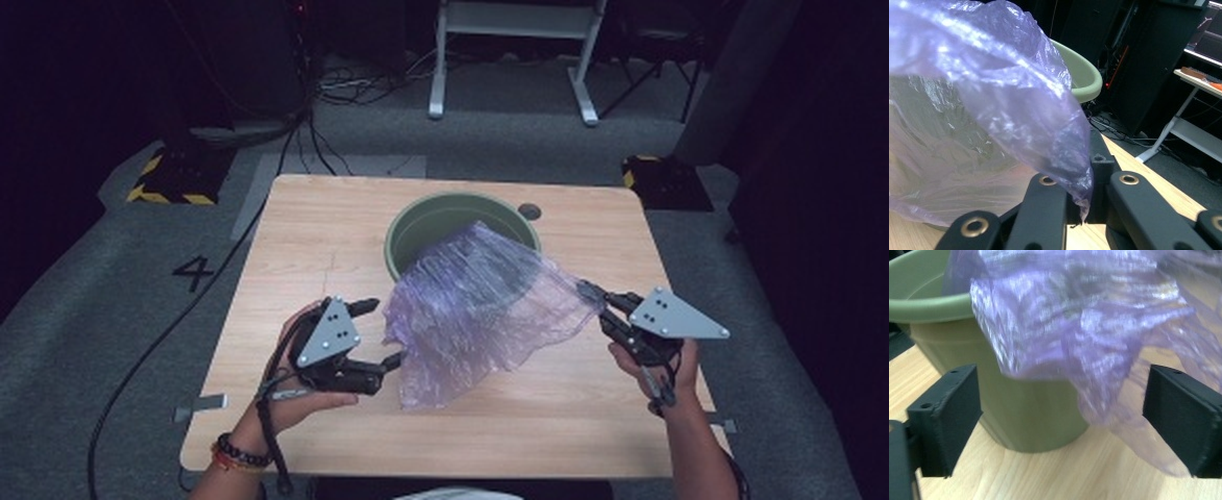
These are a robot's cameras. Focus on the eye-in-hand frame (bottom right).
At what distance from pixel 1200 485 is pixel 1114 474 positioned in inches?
3.05

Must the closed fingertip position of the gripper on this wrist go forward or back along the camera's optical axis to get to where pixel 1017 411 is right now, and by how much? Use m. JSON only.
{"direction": "forward", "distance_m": 0.085}

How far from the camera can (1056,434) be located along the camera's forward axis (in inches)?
9.35

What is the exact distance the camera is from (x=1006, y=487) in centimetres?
23.4

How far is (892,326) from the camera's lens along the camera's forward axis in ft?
6.242

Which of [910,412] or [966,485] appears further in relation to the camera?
[966,485]

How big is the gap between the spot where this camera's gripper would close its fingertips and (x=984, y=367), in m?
0.073

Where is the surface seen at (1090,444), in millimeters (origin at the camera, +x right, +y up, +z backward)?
(40, -79, -260)

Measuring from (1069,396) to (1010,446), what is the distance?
0.104 m

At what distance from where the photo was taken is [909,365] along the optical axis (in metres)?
0.424

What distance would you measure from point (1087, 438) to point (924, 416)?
0.737 feet

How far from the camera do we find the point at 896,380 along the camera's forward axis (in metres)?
0.394

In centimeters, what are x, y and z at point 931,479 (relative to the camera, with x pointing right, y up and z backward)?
(-14.3, -12.0, -25.0)

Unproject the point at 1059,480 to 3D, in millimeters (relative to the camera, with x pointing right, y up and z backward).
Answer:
(4, -110, -234)

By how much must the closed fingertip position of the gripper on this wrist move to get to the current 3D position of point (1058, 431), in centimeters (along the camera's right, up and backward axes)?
(-0.2, -5.2, -12.2)

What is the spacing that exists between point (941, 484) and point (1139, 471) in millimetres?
214

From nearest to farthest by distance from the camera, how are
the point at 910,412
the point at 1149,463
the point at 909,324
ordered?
the point at 910,412, the point at 909,324, the point at 1149,463

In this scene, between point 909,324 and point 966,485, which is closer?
point 909,324

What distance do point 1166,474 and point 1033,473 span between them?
0.134m

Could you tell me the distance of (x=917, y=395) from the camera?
1.174ft

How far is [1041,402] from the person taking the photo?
0.639 feet

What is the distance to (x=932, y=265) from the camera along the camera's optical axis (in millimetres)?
237

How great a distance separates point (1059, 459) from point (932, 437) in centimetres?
20.3

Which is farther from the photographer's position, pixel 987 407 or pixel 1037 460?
pixel 1037 460

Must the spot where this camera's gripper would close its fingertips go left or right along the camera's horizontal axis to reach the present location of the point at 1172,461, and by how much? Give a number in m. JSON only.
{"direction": "right", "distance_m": 0.113}

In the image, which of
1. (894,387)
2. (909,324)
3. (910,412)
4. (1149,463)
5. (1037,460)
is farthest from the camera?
(894,387)

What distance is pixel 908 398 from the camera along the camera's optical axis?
35.5 cm
